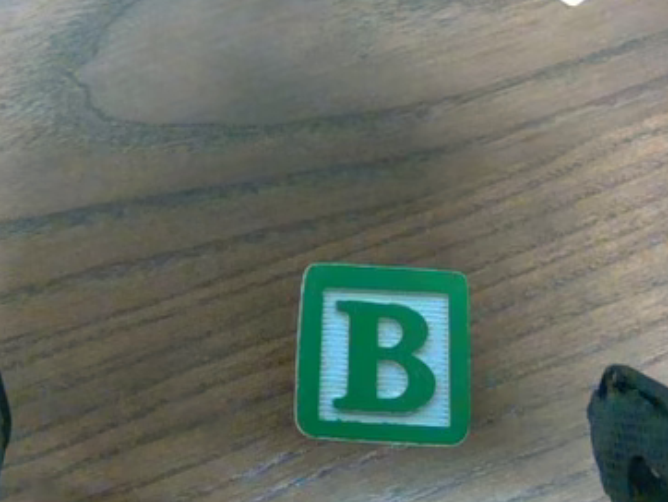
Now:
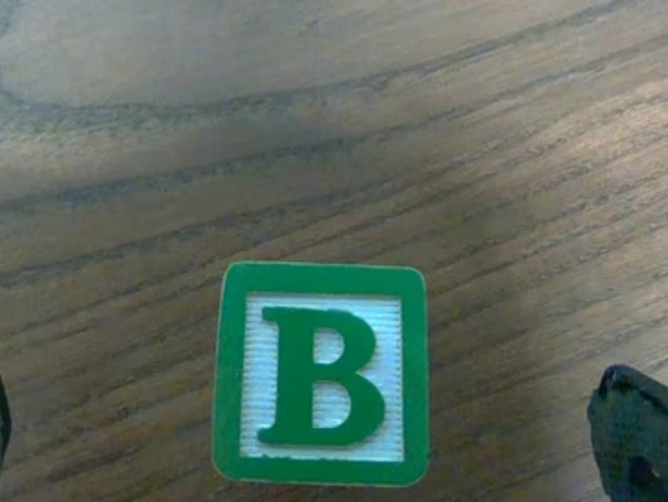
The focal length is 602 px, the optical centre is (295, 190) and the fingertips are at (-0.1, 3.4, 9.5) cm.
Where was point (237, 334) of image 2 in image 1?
[316, 322]
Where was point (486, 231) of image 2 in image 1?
[511, 241]
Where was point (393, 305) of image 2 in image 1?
[442, 301]
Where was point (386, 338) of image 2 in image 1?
[436, 328]
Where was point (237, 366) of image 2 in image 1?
[316, 347]
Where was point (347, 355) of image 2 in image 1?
[404, 340]
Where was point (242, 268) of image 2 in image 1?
[318, 268]
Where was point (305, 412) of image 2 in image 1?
[371, 385]
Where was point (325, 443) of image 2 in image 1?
[387, 411]
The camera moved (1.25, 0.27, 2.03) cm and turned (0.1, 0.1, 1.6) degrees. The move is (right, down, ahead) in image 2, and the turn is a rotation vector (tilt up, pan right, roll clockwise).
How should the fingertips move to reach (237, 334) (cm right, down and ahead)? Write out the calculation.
Same point in image 1: (316, 322)
Lens distortion: small
With the camera's turn undone = (316, 322) rotated by (-0.1, -0.1, -1.6) degrees = (319, 322)
Parallax in x = 319 − 237 = 82 px
Pixels from centre = 319 − 295 = 24 px
Depth = (focal length × move right − pixels from centre × move ahead) ÷ parallax = (602 × 1.25 − 24 × 2.03) ÷ 82 = (752.5 − 48.72) ÷ 82 = 703.78 ÷ 82 = 8.6 cm
Right of the camera = (x − centre x) × depth ÷ focal length = (237 − 295) × 8.6 ÷ 602 = -0.8 cm
Down from the camera = (y − centre y) × depth ÷ focal length = (334 − 190) × 8.6 ÷ 602 = 2.1 cm
Offset = (right, down, depth) − fingertips = (-0.8, 2.1, 8.6) − (-0.1, 3.4, 9.5) = (-0.7, -1.3, -0.9) cm
Between the fingers? maybe
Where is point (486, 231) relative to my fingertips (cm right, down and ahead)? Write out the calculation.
Same point in image 1: (511, 241)
Lens distortion: small
With the camera's turn undone = (511, 241) rotated by (-0.1, -0.1, -1.6) degrees = (511, 236)
Parallax in x = 511 − 486 = 25 px
Pixels from centre = 511 − 295 = 216 px
Depth = (focal length × move right − pixels from centre × move ahead) ÷ parallax = (602 × 1.25 − 216 × 2.03) ÷ 25 = (752.5 − 438.48) ÷ 25 = 314.02 ÷ 25 = 12.6 cm
Right of the camera = (x − centre x) × depth ÷ focal length = (486 − 295) × 12.6 ÷ 602 = 4.0 cm
Down from the camera = (y − centre y) × depth ÷ focal length = (231 − 190) × 12.6 ÷ 602 = 0.9 cm
Offset = (right, down, depth) − fingertips = (4.0, 0.9, 12.6) − (-0.1, 3.4, 9.5) = (4.1, -2.5, 3.1) cm
Between the fingers? no
